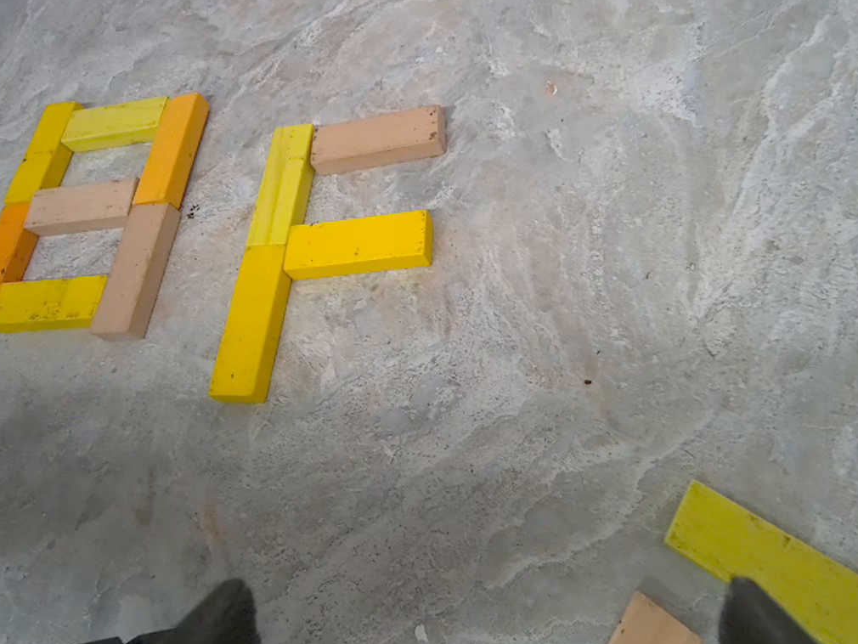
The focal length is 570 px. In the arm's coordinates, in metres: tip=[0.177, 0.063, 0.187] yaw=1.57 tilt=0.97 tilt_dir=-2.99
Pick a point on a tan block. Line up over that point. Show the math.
Tan block: pixel (392, 138)
Going straight down, the gripper lands at: (572, 605)
Offset right in the image ≈ -0.097 m
Offset up in the image ≈ 0.250 m
Image right, in the arm's axes = (cos(yaw), sin(yaw)) = (cos(1.57), sin(1.57)) = (0.001, 1.000)
Image up, in the arm's axes = (-sin(yaw), cos(yaw)) = (-1.000, 0.001)
Move = offset right * image right + offset up * image up = -0.097 * (0.001, 1.000) + 0.250 * (-1.000, 0.001) = (-0.250, -0.097) m
Goal = tip + move = (0.177, 0.063) + (-0.250, -0.097) = (-0.073, -0.034) m
Distance to move = sqrt((-0.250)^2 + (-0.097)^2) = 0.268 m
Lined up before moving (within 0.02 m)? 0.268 >= 0.02, so no
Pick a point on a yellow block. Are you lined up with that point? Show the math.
Yellow block: pixel (856, 619)
Going straight down, the gripper lands at: (572, 605)
Offset right in the image ≈ 0.109 m
Offset up in the image ≈ -0.004 m
Image right, in the arm's axes = (cos(yaw), sin(yaw)) = (cos(1.57), sin(1.57)) = (0.001, 1.000)
Image up, in the arm's axes = (-sin(yaw), cos(yaw)) = (-1.000, 0.001)
Move = offset right * image right + offset up * image up = 0.109 * (0.001, 1.000) + (-0.004) * (-1.000, 0.001) = (0.004, 0.109) m
Goal = tip + move = (0.177, 0.063) + (0.004, 0.109) = (0.181, 0.172) m
Distance to move = sqrt(0.004^2 + 0.109^2) = 0.109 m
Lined up (within 0.02 m)? 0.109 >= 0.02, so no
